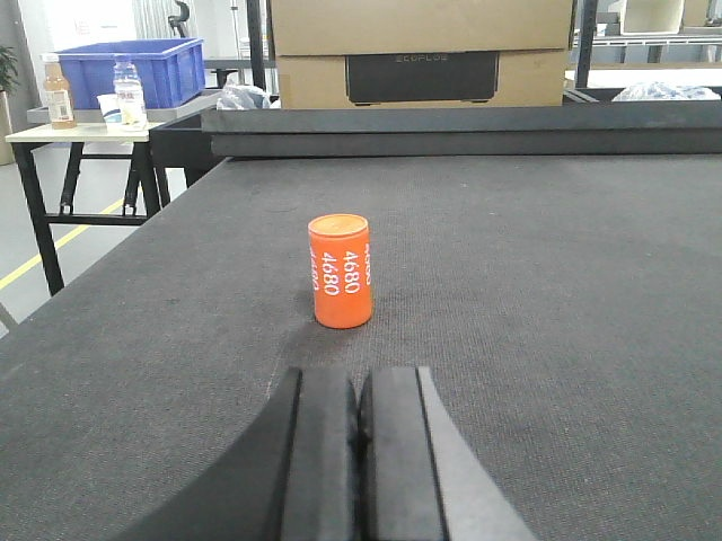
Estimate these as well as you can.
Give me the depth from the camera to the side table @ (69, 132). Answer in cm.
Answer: 144.5 cm
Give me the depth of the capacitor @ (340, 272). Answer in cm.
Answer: 41.1 cm
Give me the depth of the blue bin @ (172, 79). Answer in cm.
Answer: 153.7 cm
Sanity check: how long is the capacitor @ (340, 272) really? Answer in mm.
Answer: 88 mm
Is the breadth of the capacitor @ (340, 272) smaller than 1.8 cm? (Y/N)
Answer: N
